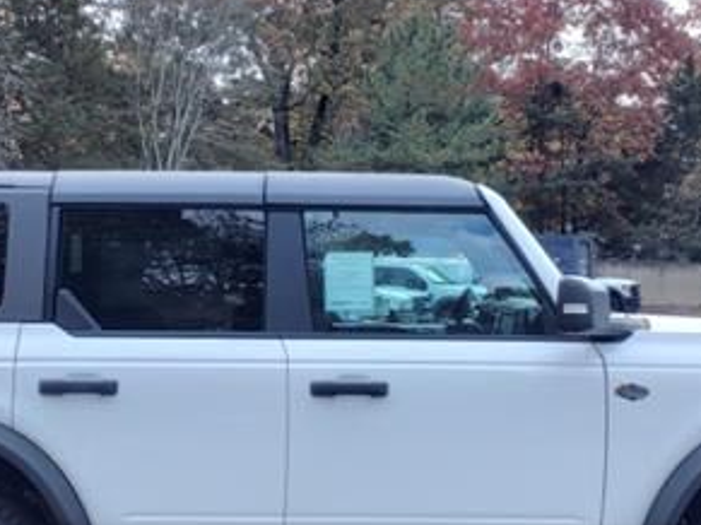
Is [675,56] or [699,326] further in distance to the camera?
[675,56]

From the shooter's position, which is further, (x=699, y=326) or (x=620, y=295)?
(x=620, y=295)

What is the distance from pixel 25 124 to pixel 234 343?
2667 cm

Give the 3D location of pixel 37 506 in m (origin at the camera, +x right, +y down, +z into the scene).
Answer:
(-1.11, 0.87, 4.35)

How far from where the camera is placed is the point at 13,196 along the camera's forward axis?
4.37m

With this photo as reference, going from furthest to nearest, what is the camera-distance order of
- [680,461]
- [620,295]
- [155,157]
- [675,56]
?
1. [675,56]
2. [155,157]
3. [620,295]
4. [680,461]

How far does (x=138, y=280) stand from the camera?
4354 mm

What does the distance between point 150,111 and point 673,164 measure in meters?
18.9

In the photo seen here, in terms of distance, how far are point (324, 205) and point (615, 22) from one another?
1452 inches

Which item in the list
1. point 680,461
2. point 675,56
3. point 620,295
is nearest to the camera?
point 680,461

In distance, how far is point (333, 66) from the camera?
134 ft

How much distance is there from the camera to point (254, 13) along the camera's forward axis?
3394 centimetres

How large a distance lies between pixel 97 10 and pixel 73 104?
280 cm

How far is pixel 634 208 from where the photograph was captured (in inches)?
1664

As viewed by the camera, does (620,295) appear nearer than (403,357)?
No

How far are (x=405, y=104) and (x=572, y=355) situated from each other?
30.2 meters

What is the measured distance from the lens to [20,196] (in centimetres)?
438

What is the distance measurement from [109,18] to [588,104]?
53.1ft

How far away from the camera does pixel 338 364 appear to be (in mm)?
4215

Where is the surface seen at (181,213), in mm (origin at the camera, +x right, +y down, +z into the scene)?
(-598, -174, 4382)

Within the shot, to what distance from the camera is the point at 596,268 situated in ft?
132

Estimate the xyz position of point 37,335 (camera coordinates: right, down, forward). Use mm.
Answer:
(-1081, 254, 4247)

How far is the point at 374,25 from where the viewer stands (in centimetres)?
4114
